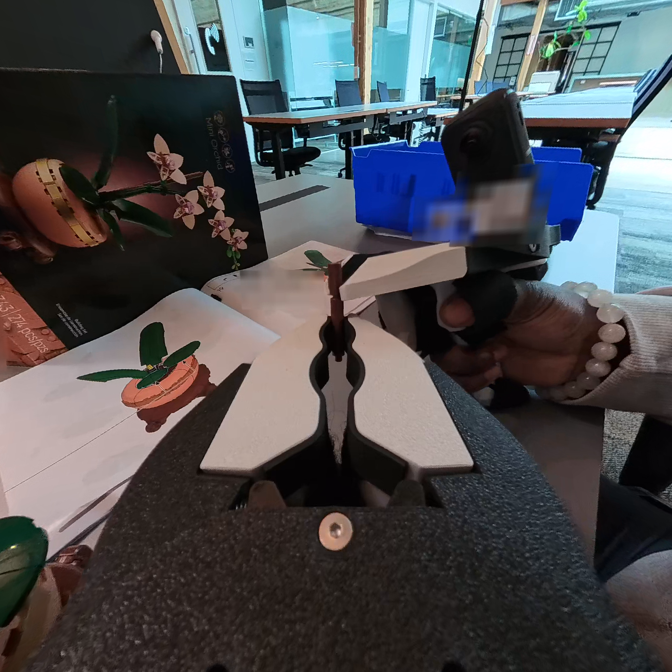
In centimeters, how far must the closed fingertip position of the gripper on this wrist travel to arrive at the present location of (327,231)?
36.8

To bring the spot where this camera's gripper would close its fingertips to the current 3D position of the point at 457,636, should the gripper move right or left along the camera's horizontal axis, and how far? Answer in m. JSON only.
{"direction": "right", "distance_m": 0.017}

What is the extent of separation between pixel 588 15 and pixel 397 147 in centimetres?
745.9

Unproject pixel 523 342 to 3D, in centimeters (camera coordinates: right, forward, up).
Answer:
(11.1, 16.8, -0.4)

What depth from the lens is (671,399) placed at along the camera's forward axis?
16.9 centimetres

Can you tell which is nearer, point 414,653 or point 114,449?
point 414,653

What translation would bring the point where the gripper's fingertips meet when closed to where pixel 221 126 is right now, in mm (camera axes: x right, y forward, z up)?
(-114, 135, 198)

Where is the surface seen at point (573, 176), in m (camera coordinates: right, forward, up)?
(0.242, 0.287, 0.163)

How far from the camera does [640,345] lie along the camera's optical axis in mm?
154

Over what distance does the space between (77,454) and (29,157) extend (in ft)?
0.67

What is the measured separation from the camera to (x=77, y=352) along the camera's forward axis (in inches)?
9.99

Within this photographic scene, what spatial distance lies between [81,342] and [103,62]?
0.28 meters

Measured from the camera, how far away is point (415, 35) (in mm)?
4976

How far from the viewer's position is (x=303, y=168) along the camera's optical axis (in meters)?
4.07

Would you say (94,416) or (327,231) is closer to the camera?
(94,416)

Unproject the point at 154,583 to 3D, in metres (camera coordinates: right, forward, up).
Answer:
(-0.028, 0.044, -0.039)

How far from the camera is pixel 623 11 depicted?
14.286 ft

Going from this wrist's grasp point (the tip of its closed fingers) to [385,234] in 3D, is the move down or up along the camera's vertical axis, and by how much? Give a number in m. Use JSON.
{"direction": "up", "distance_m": 0.154}

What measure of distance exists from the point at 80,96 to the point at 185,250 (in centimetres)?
13.0

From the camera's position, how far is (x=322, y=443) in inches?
2.94

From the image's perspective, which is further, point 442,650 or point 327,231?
point 327,231

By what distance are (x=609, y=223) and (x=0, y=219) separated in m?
0.74

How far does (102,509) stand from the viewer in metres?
0.15

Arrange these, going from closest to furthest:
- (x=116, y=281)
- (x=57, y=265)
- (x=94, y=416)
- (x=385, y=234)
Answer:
(x=94, y=416) < (x=57, y=265) < (x=116, y=281) < (x=385, y=234)

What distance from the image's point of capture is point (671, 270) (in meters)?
1.71

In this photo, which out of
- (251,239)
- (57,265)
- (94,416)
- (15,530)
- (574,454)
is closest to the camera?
(15,530)

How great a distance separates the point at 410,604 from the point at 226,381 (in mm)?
70
